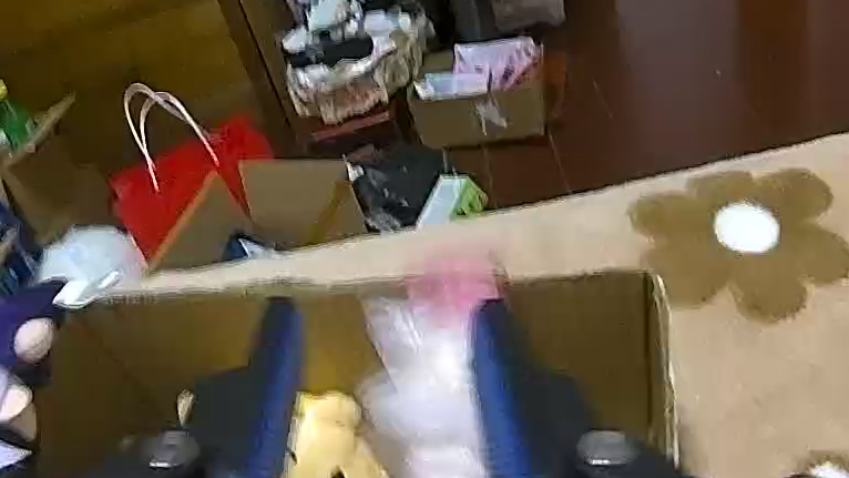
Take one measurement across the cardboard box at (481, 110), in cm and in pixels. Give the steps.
Actual span ≈ 23.6 cm
Opposite edges: (412, 119), (546, 103)
Apparent span = √((546 - 412)² + (119 - 103)²) = 135 px
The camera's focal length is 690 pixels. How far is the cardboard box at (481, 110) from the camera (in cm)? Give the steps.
Depth = focal length · actual span / apparent span = 690 · 23.6 / 135 = 120.6 cm
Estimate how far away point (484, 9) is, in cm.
126.9
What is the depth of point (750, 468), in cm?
21.6
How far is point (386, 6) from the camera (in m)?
1.33
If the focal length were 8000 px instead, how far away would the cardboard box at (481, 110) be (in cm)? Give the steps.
Depth = focal length · actual span / apparent span = 8000 · 23.6 / 135 = 1398.5 cm
